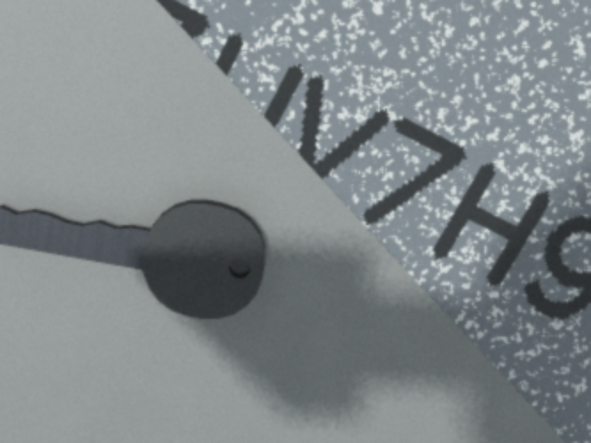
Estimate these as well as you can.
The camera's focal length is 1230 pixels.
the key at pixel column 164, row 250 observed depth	23.2 centimeters
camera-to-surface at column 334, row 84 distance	22.5 centimeters
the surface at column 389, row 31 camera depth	22.2 centimeters
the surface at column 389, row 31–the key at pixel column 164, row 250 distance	5.9 centimeters
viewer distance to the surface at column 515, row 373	24.2 centimeters
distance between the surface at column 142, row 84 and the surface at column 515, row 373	9.1 centimeters
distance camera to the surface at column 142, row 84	22.5 centimeters
